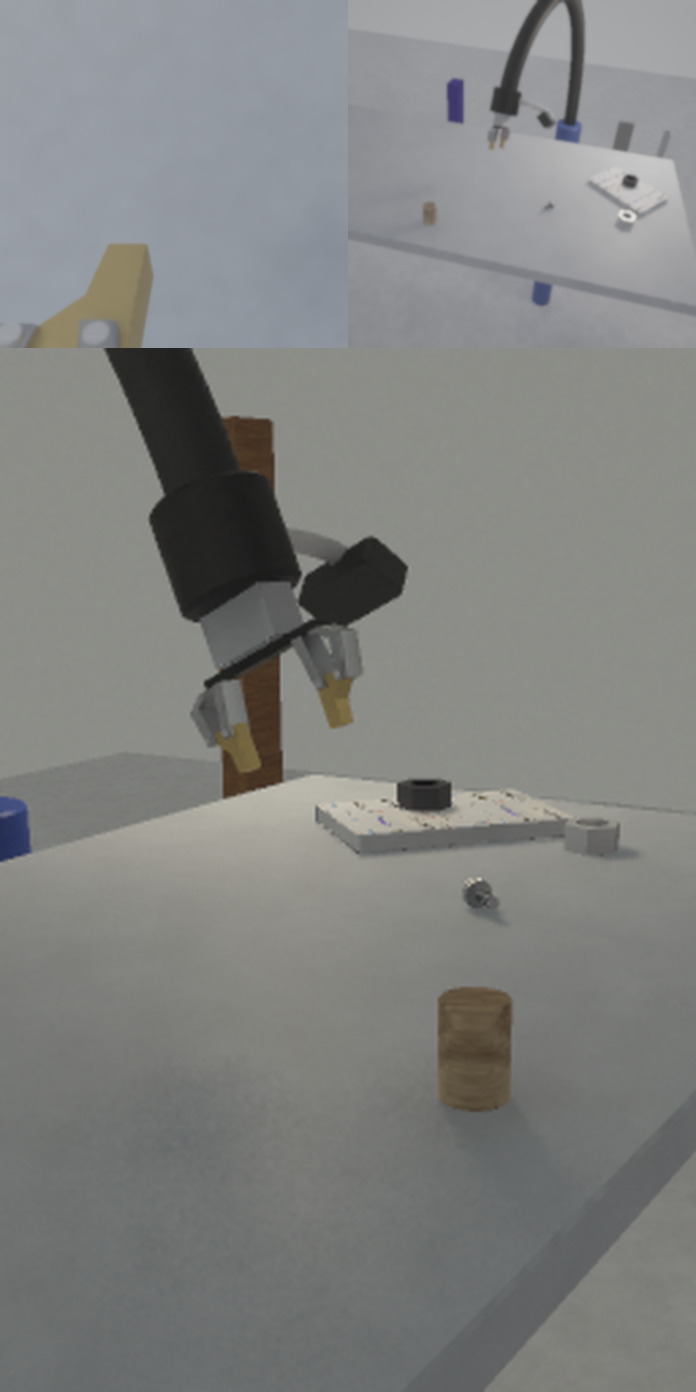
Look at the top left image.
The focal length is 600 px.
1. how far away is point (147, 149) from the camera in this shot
That's 9.9 in.
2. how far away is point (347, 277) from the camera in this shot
That's 14.2 in.
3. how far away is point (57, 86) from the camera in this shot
That's 8.8 in.
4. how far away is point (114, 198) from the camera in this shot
That's 10.4 in.
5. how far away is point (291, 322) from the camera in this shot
That's 14.6 in.
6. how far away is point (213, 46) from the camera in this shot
That's 9.1 in.
